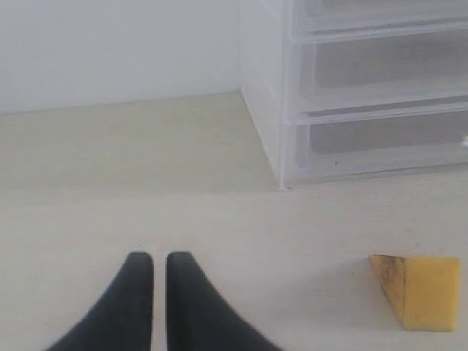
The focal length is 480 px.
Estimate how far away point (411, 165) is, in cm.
46.8
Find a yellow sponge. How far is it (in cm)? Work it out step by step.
Location: (422, 284)
Endpoints: (412, 329), (415, 256)
Apparent span = √((415 − 412)² + (329 − 256)²) = 73 px
Actual span ≈ 5.0 cm
Distance = focal length × actual span ÷ apparent span = 480 × 5.0 ÷ 73 = 32.9 cm
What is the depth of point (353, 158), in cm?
46.7
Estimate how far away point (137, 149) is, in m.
0.575
